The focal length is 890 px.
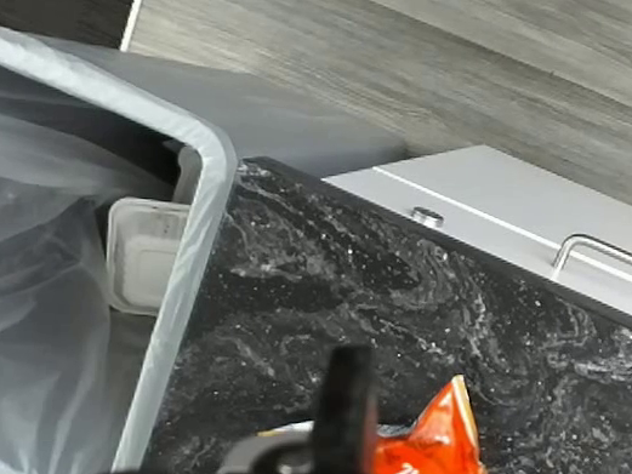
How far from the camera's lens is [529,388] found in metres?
0.50

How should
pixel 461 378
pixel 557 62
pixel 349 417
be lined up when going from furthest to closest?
pixel 557 62 → pixel 461 378 → pixel 349 417

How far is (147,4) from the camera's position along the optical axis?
1.52 metres

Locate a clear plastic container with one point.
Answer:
(146, 255)

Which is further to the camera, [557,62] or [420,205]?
[557,62]

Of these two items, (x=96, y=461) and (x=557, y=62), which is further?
(x=557, y=62)

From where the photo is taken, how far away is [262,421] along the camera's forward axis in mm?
559

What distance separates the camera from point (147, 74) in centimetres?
87.3

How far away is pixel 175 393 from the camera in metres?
0.58

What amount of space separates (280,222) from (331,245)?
0.03 metres

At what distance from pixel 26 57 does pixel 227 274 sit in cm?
32.1

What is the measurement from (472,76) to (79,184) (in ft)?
1.94

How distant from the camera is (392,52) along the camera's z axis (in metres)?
1.39

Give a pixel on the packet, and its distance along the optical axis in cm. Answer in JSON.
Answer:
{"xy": [447, 467], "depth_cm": 47.3}

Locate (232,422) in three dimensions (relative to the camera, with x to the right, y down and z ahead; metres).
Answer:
(-0.051, 0.117, 0.565)

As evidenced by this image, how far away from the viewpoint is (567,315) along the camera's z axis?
483 mm

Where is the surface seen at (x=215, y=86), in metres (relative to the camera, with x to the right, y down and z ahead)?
(-0.107, -0.164, 1.021)

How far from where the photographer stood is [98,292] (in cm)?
105.2

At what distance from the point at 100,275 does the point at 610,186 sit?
28.64 inches
